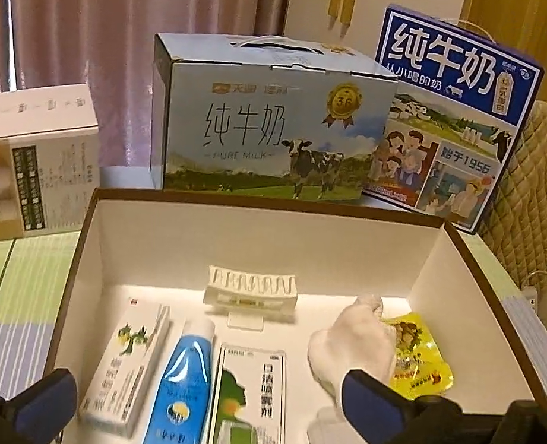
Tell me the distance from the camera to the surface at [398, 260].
Approximately 45.6 cm

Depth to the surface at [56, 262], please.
Approximately 43.3 cm

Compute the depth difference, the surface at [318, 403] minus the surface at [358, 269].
Approximately -9.2 cm

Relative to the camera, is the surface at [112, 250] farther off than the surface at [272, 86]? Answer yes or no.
No

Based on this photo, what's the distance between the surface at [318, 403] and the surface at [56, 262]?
Approximately 30.6 cm

